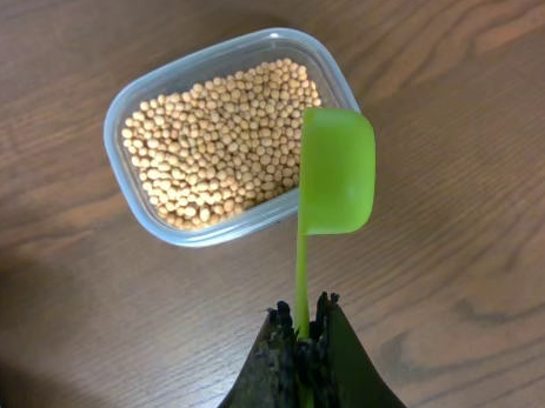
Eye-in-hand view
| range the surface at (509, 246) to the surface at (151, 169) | 0.290 metres |
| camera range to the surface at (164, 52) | 0.331 metres |
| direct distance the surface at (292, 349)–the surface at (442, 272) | 0.267 metres |
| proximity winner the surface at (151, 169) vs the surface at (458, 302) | The surface at (151, 169) |
